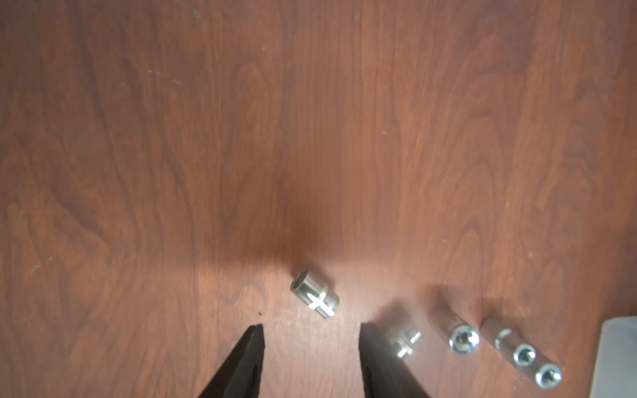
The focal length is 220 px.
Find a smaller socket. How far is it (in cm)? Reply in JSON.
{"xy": [450, 325], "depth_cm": 13.0}
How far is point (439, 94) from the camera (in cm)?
12.7
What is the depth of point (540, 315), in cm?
15.1
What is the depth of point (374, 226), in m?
0.134
